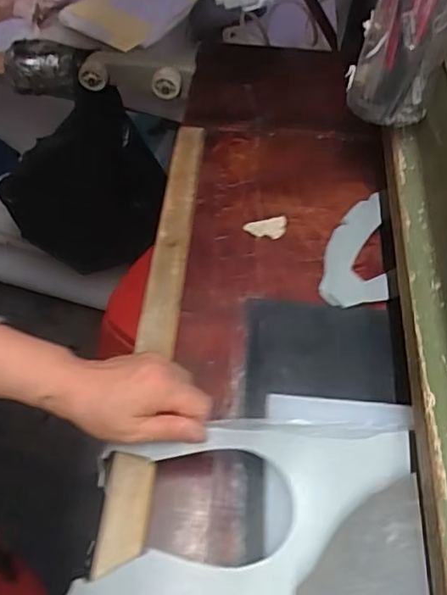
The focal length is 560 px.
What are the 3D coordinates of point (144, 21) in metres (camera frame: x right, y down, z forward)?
(-0.152, -0.534, 1.022)

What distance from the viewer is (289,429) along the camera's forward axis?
0.45 metres

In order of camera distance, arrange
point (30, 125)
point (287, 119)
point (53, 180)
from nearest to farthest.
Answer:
point (287, 119) → point (53, 180) → point (30, 125)

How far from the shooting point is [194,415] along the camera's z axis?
42.9cm

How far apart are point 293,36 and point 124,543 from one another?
3.108 feet

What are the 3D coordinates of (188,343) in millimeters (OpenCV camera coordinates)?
(-33, 42, 531)

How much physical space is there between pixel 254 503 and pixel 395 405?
13.9cm

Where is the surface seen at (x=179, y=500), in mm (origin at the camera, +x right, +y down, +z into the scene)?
(-35, 157, 458)

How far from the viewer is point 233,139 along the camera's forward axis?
0.68m

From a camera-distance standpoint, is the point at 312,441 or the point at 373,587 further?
the point at 312,441

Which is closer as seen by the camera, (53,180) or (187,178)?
(187,178)

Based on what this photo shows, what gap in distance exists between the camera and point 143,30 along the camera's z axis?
3.386 feet

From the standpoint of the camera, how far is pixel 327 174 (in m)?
0.65

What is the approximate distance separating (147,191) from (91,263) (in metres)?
0.24

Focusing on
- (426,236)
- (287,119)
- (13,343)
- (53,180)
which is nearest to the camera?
(13,343)

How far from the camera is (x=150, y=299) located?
1.724 feet

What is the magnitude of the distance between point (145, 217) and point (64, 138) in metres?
0.23

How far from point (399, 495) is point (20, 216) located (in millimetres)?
894

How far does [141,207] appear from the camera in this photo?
1.07 m

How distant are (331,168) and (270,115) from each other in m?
0.11

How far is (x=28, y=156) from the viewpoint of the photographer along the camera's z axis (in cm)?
99.5

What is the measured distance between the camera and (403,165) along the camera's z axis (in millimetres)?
544

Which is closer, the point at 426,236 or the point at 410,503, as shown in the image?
the point at 410,503
